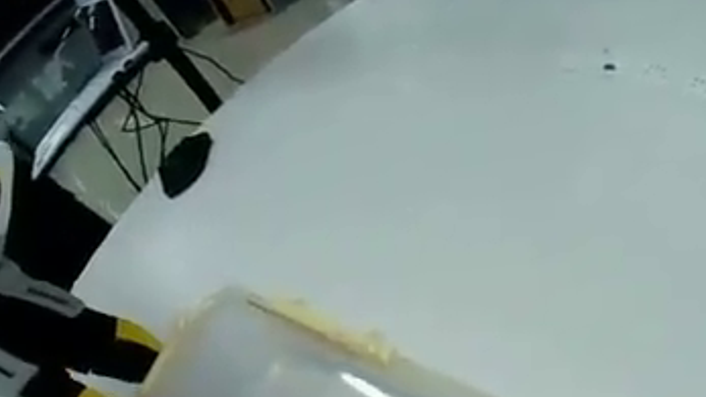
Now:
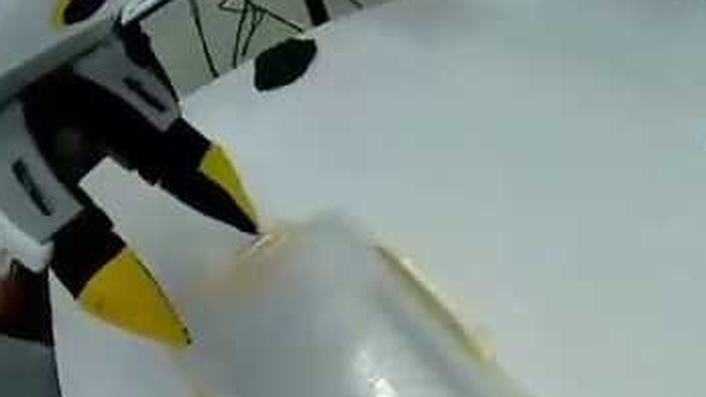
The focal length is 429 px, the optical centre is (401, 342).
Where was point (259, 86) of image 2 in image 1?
[170, 193]
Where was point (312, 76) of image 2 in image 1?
[214, 165]
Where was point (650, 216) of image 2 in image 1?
[560, 162]
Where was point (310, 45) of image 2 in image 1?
[204, 138]
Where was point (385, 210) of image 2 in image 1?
[300, 263]
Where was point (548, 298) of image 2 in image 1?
[475, 285]
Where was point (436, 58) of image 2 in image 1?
[318, 101]
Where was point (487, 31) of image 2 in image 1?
[360, 57]
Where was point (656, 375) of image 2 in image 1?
[617, 319]
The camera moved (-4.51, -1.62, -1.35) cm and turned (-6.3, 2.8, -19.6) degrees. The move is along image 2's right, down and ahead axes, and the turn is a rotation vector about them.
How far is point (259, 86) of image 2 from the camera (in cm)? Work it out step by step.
In image 1: (170, 193)
Lens distortion: too large to triangulate
Estimated depth ≈ 40.5 cm
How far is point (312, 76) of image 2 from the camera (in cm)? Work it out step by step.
In image 1: (214, 165)
Lens distortion: too large to triangulate
Estimated depth ≈ 40.0 cm
